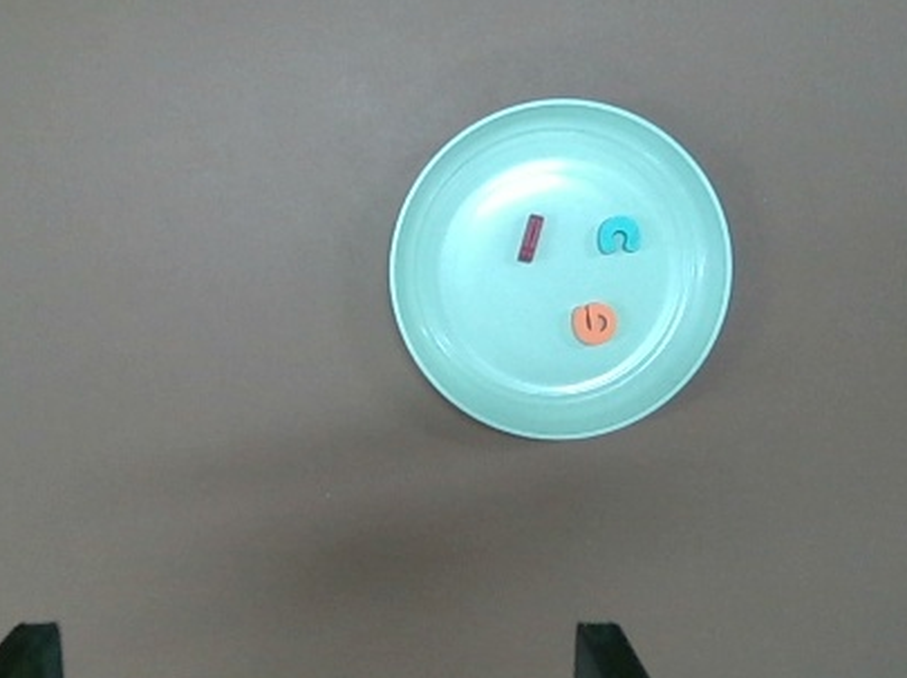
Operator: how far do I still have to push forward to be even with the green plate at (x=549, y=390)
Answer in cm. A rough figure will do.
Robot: 36
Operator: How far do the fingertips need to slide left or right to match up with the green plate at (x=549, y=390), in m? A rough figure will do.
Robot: right 0.11
